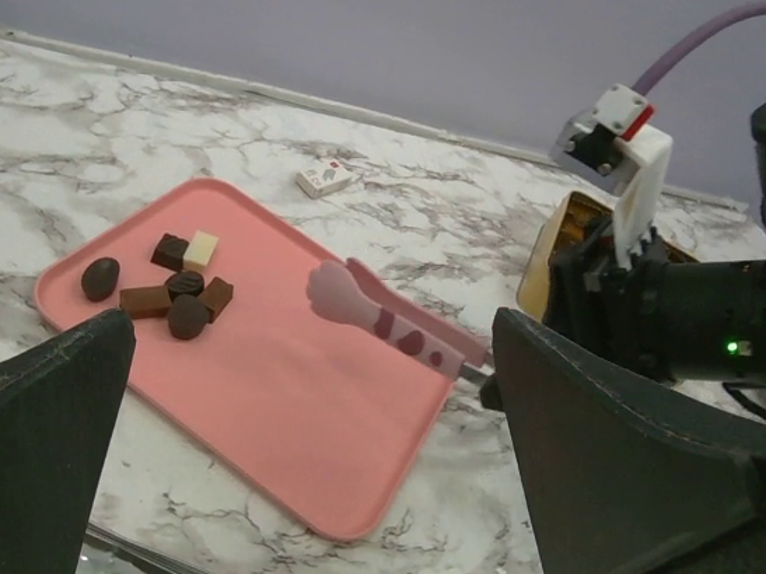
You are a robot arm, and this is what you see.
Q: To grab the chocolate located at x=188, y=315, should the gripper move toward the left or right side of the image?
[a] right
[b] left
A: b
Q: Would it be wrong to say the gripper is to the right of the chocolate located at x=188, y=315 in the wrist camera image?
[a] no
[b] yes
A: a
